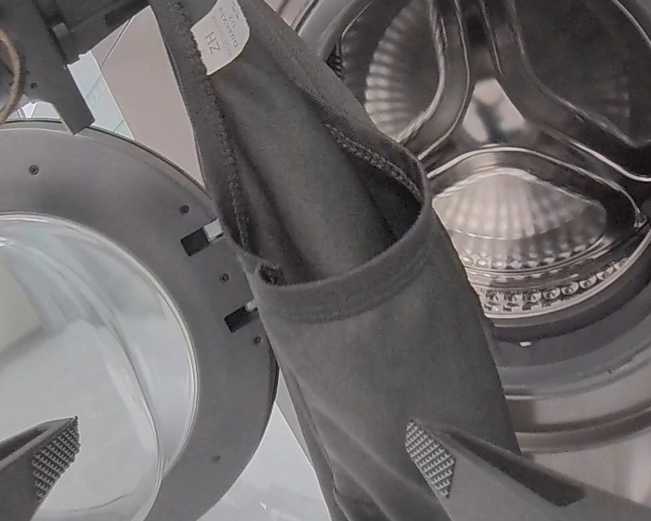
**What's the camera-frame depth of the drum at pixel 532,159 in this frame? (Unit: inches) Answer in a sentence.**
The drum at pixel 532,159 appears at a camera distance of 17.3 inches.

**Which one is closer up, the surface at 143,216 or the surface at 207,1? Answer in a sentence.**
The surface at 143,216 and the surface at 207,1 differ in depth, and the closer of them is the surface at 207,1.

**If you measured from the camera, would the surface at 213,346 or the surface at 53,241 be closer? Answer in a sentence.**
In this photo, of the surface at 213,346 and the surface at 53,241, the one closer to the camera is the surface at 53,241.

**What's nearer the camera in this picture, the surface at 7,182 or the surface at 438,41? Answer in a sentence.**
Out of the surface at 7,182 and the surface at 438,41, closest to the camera is the surface at 7,182.

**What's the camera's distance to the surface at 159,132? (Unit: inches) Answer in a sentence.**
Looking through the camera, the surface at 159,132 is about 12.3 inches away.

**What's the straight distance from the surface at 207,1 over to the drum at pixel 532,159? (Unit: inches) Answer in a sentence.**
From the surface at 207,1 to the drum at pixel 532,159 it is 18.0 inches.

